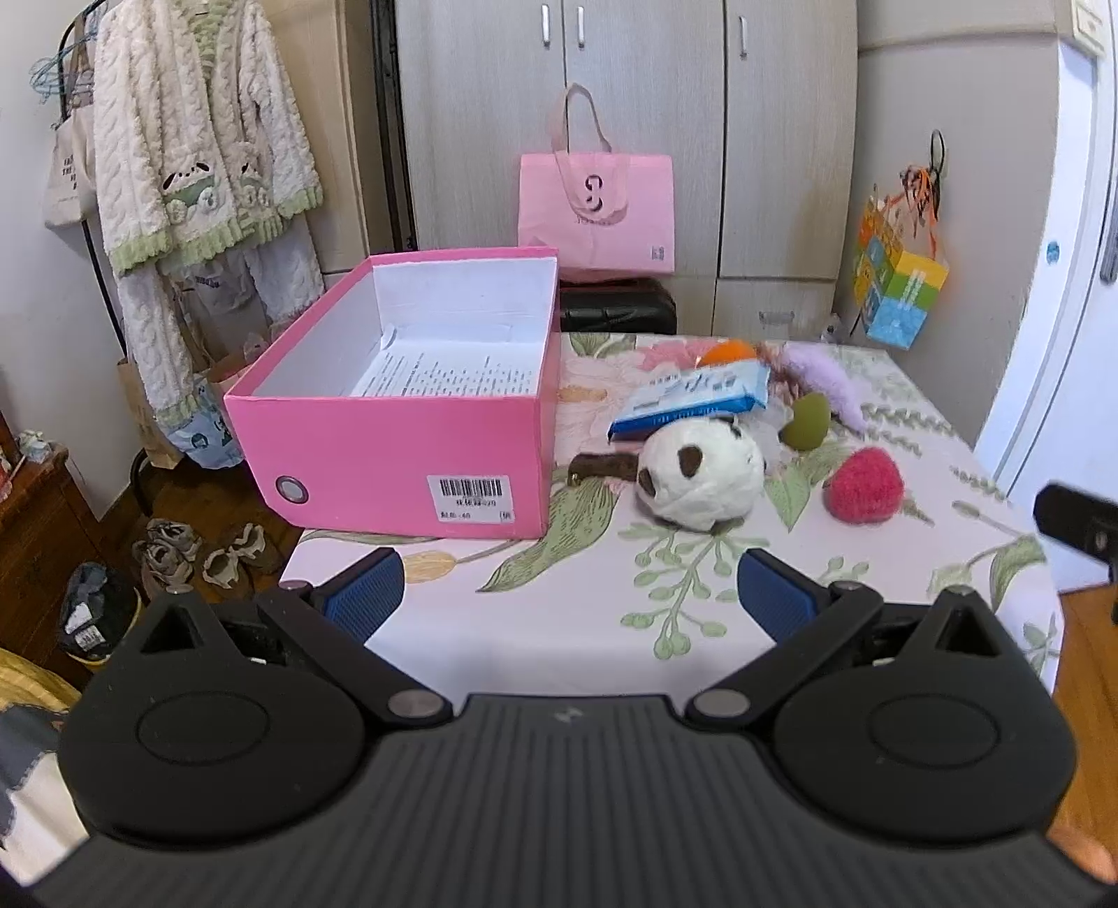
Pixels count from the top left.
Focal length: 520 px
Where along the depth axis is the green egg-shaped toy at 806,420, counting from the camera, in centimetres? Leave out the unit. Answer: 39.3
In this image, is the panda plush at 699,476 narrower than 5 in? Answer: yes
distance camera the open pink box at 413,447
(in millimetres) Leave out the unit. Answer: 288
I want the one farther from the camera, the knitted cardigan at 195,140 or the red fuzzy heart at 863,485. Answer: knitted cardigan
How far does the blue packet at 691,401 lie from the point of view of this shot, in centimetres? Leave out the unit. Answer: 38.0
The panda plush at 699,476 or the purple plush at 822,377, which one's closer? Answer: panda plush
